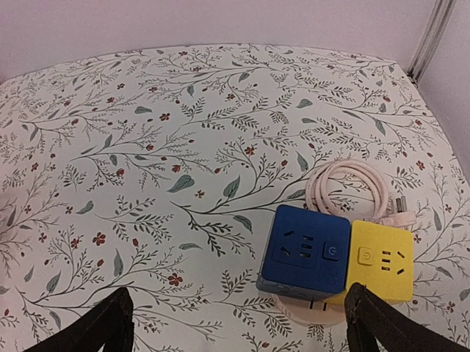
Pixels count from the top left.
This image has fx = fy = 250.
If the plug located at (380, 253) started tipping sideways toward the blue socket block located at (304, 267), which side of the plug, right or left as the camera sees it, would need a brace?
left
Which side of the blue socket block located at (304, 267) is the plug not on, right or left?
left
